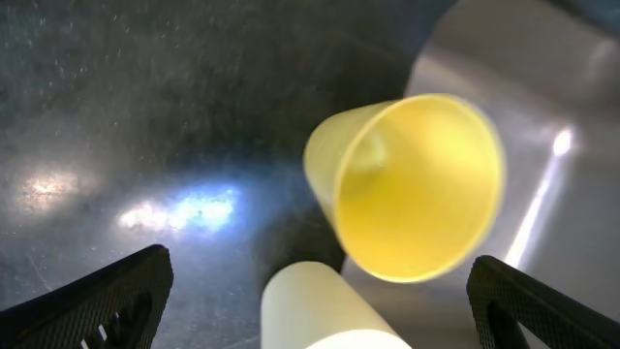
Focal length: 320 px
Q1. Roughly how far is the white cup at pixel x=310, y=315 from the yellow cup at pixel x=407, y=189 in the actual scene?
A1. 0.085 meters

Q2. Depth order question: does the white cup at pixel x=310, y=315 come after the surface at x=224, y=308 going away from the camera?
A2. no

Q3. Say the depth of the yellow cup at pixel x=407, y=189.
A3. 0.177 meters

